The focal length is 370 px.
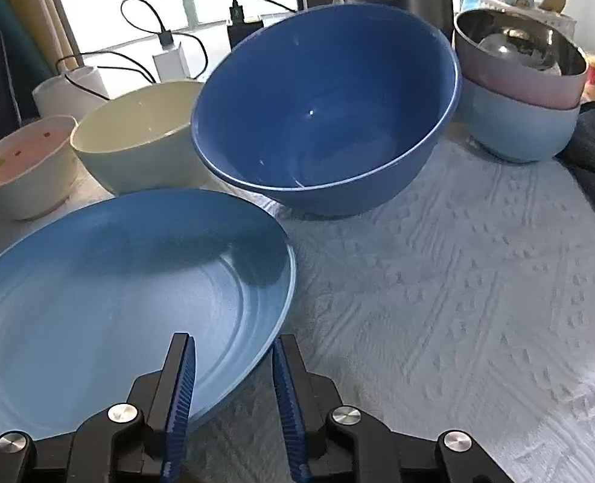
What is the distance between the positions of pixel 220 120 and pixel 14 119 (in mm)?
324

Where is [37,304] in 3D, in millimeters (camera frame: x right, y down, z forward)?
(-147, 36, 172)

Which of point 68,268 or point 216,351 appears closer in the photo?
point 216,351

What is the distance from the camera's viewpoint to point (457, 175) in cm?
26.7

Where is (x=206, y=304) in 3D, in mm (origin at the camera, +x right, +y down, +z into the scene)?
(-44, 30, 173)

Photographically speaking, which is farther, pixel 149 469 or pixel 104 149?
pixel 104 149

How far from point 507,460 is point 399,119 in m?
0.219

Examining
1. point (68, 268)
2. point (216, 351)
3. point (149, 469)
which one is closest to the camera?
point (149, 469)

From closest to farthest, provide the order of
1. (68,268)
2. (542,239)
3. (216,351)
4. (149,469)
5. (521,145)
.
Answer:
(149,469) < (216,351) < (68,268) < (542,239) < (521,145)

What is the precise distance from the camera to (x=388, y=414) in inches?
5.97

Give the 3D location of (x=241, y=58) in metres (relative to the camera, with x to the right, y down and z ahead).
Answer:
(-0.036, -0.131, 0.241)

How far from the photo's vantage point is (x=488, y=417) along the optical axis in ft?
0.470

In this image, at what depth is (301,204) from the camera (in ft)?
0.609

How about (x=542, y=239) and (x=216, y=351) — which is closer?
(x=216, y=351)

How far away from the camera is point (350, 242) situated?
0.227 m

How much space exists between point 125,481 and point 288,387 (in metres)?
0.049

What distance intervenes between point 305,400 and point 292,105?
0.225m

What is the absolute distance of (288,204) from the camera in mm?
190

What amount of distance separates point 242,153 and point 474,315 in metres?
0.171

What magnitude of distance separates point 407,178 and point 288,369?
12.6 centimetres

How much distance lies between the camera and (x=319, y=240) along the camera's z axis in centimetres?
23.0

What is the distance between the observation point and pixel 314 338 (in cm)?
18.3

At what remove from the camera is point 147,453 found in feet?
0.212
